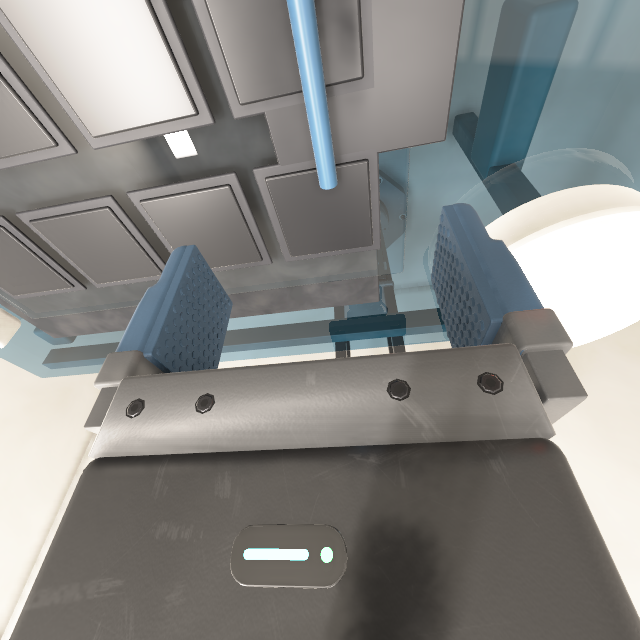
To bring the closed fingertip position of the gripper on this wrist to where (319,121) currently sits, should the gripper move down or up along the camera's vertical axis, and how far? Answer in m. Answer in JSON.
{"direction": "up", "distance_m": 0.120}

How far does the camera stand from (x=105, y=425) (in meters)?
0.070

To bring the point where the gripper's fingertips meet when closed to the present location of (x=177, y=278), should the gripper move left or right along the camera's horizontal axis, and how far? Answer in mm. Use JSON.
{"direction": "left", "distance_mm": 52}

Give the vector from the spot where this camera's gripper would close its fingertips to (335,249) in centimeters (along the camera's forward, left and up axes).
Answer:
(20.0, -1.7, 5.3)

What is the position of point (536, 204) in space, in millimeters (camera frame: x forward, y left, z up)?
(302, -218, 116)

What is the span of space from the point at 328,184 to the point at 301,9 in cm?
10.6

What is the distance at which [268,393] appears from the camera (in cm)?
6.7

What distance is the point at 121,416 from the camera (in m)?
0.070

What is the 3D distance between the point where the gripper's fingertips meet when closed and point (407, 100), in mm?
178

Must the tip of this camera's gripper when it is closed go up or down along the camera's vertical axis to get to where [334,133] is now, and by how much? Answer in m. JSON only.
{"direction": "up", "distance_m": 0.124}

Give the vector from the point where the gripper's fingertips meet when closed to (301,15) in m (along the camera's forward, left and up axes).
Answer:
(0.047, 0.011, 0.153)

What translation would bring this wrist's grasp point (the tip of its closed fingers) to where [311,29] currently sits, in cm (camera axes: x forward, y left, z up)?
(5.2, 0.5, 15.1)

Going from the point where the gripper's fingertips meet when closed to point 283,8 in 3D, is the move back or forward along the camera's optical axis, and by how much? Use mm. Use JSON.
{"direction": "forward", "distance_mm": 53}

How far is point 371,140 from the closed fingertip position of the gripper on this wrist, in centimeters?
17.2

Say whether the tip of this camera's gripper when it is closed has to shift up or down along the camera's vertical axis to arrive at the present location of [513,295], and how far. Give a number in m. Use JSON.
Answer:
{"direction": "down", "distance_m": 0.018}

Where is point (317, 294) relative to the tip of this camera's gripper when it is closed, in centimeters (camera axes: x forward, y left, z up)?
(28.4, 0.3, 1.0)

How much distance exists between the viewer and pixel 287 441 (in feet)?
0.197

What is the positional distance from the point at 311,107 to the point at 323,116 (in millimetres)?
10

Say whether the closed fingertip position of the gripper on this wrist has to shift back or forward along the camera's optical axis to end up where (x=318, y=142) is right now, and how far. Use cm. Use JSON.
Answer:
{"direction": "forward", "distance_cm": 10.2}
